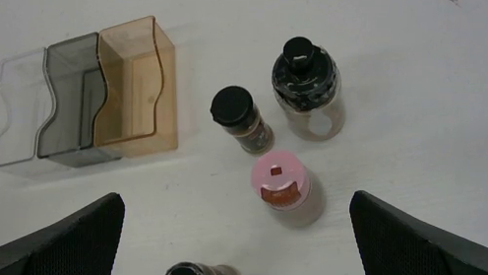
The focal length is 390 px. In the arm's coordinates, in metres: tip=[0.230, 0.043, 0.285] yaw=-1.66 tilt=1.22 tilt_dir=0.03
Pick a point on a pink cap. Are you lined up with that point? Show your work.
Pink cap: pixel (279, 180)
Where the gripper would land if lowered vertically: (321, 244)
Error right in the image ≈ -0.019 m
Error up in the image ≈ 0.044 m
Image right, in the arm's axes = (cos(yaw), sin(yaw)) = (cos(-1.66), sin(-1.66)) = (-0.089, -0.996)
Image up, in the arm's axes = (-sin(yaw), cos(yaw)) = (0.996, -0.089)
Move = error right × image right + error up × image up = -0.019 × (-0.089, -0.996) + 0.044 × (0.996, -0.089) = (0.046, 0.015) m
New position = tip + move = (0.230, 0.043) + (0.046, 0.015) = (0.276, 0.058) m
Distance to move = √(0.046² + 0.015²) = 0.048 m
Lined up (within 0.02 m)? 0.048 ≥ 0.02, so no
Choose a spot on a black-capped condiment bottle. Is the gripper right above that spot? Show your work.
Black-capped condiment bottle: pixel (306, 75)
Where the gripper would land if lowered vertically: (321, 244)
Error right in the image ≈ 0.009 m, ignoring height (the point only appears left of the landing spot because of the viewpoint)
Error up in the image ≈ 0.132 m
Image right, in the arm's axes = (cos(yaw), sin(yaw)) = (cos(-1.66), sin(-1.66)) = (-0.089, -0.996)
Image up, in the arm's axes = (-sin(yaw), cos(yaw)) = (0.996, -0.089)
Move = error right × image right + error up × image up = 0.009 × (-0.089, -0.996) + 0.132 × (0.996, -0.089) = (0.131, -0.021) m
New position = tip + move = (0.230, 0.043) + (0.131, -0.021) = (0.361, 0.022) m
Distance to move = √(0.131² + (-0.021)²) = 0.133 m
Lined up (within 0.02 m)? 0.133 ≥ 0.02, so no
